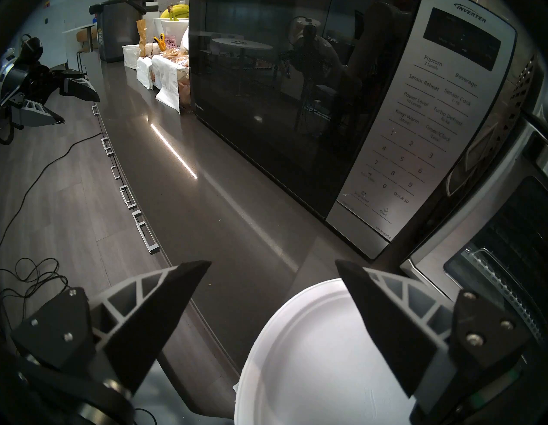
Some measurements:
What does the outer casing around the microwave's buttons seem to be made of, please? It seems to be made of silver-coloured metal or a metallic-finish plastic.
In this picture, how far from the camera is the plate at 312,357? Roughly 7.5 inches from the viewpoint.
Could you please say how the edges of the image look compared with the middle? Darkened at the corners
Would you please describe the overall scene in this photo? A two-fingered gripper reaches over a dark countertop, with a round white item in front of it. A microwave with a silver control panel stands on the counter beside another metal appliance, and some containers and papery items sit farther back. To the left, a black cable lies on a grey floor and another robotic gripper is partly visible.
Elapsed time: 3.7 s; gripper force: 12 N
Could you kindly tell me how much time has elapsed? 3.7 s
